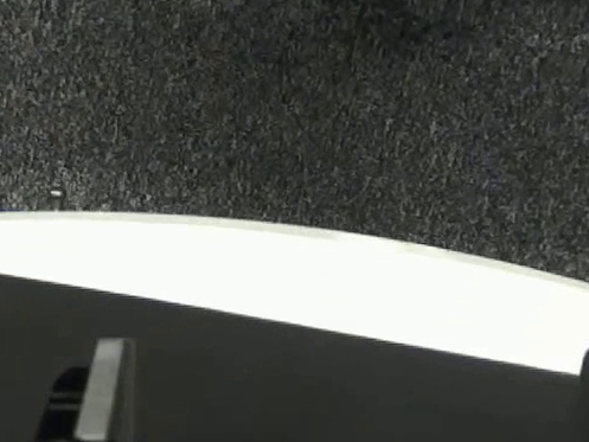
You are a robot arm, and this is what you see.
How far from the camera would you say the black mat located at (275,402) is?
=> 9.2 inches.
Say which is more distant from the camera: the spot at (501,268) or the spot at (385,135).
=> The spot at (385,135).
Please give distance of the spot at (385,135) from the black mat located at (275,402).
=> 29.1 inches.
Of the spot at (108,396) and the spot at (271,38), which one is farther from the camera?
=> The spot at (271,38).
Estimate how far from the lens the spot at (257,315) is.
=> 9.1 inches.
Depth reading at the spot at (271,45)?
=> 36.8 inches.
Work out how far the spot at (257,315) is from the spot at (271,38).
=> 29.1 inches.
